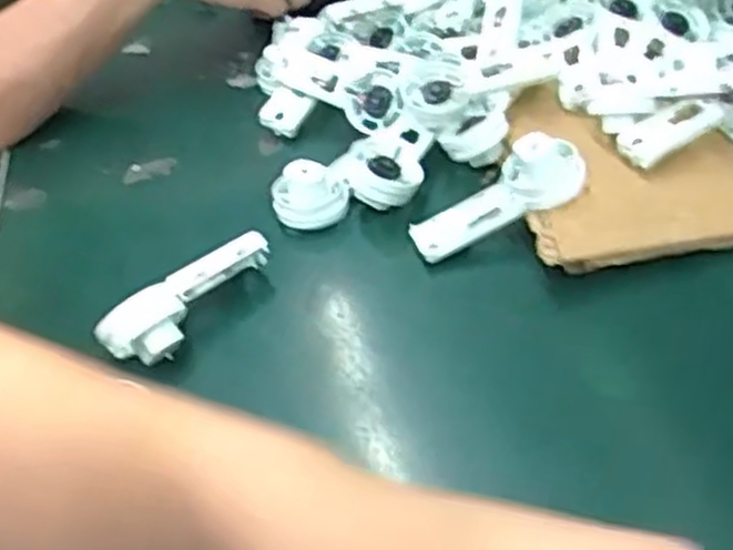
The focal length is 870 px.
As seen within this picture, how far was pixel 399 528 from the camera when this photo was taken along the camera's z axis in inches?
7.03

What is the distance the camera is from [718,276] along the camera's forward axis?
41.0 centimetres

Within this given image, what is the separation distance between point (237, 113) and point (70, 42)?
0.397 ft

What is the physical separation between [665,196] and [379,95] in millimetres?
195

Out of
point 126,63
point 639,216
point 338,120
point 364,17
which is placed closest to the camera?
point 639,216

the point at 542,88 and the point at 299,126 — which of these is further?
the point at 299,126

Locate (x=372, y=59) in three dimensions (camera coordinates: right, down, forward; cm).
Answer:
(0.4, -14.3, 57.6)

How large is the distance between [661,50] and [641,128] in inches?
3.25

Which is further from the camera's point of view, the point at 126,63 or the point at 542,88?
the point at 126,63

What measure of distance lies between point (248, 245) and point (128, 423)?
0.697ft

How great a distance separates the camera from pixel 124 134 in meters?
0.611

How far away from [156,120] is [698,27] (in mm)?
372

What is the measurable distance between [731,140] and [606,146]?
0.066 meters

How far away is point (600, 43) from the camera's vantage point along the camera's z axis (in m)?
0.526

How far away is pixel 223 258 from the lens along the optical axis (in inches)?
17.18

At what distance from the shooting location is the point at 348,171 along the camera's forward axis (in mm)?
480

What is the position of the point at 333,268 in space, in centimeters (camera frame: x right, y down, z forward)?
(-1.7, -0.3, 45.8)

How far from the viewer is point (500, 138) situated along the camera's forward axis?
495mm

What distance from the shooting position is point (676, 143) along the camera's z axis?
448 mm

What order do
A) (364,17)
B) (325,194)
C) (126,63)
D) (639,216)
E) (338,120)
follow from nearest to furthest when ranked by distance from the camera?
1. (639,216)
2. (325,194)
3. (338,120)
4. (364,17)
5. (126,63)

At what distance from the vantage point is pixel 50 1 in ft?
1.929

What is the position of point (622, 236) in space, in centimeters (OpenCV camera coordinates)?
(12.3, -1.8, 41.0)

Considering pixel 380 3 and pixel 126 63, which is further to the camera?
pixel 126 63
